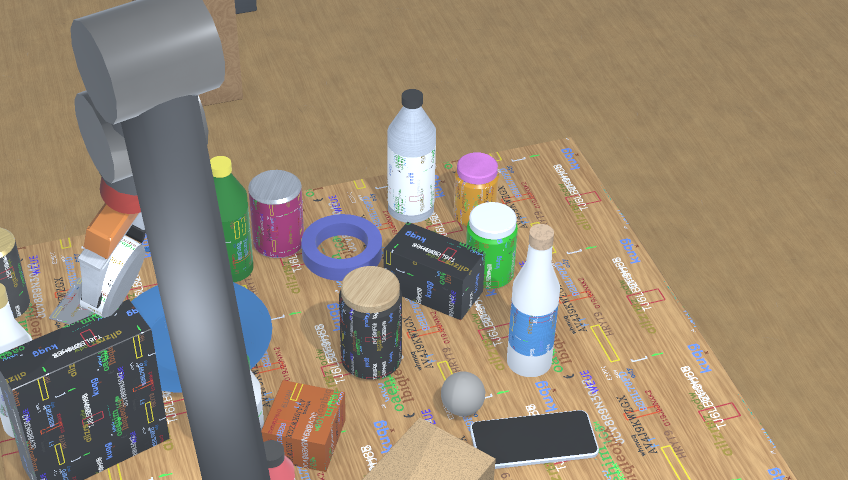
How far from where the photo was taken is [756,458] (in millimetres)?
1742

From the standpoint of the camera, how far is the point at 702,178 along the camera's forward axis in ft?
10.928

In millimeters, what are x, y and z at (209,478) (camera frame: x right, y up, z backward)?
(-197, -219, -1277)

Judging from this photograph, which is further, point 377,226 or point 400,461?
point 377,226

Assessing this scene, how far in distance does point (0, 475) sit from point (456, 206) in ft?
3.797

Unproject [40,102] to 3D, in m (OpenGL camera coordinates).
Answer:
(-0.967, 0.347, -3.511)

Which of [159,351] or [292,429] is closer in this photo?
[292,429]

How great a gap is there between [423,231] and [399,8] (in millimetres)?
2026

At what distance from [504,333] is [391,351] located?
17.9cm

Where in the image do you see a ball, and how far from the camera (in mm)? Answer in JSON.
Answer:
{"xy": [463, 393], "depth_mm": 1748}

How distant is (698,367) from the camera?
185.4 centimetres

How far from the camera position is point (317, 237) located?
6.578 ft

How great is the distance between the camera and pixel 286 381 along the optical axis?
1.752 m

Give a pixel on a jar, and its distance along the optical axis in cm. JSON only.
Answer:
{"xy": [370, 322], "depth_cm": 174.9}

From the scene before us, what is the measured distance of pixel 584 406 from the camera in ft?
5.908

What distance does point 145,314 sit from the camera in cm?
189.6

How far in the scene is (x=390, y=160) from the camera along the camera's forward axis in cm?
200.1

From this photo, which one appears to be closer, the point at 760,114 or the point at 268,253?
the point at 268,253

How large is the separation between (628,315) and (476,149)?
4.981ft
